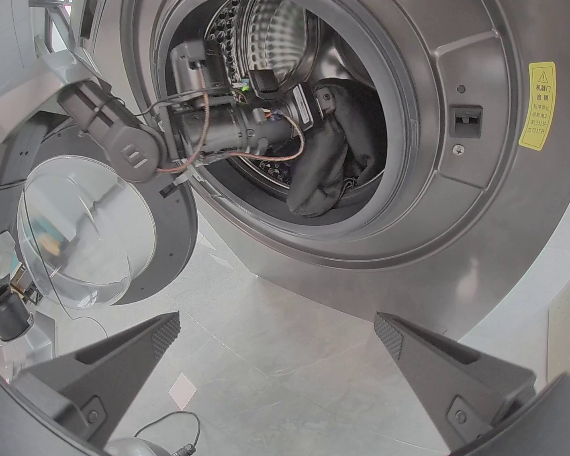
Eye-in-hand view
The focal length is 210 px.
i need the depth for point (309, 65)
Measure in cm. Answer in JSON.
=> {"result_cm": 34.9}
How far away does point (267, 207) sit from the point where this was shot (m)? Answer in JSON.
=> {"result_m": 0.355}
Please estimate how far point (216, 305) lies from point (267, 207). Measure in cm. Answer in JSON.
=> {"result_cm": 47.6}
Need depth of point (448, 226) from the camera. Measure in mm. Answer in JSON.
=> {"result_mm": 167}
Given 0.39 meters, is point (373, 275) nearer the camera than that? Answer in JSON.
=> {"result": true}
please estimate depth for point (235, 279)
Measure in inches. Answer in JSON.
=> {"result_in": 28.5}
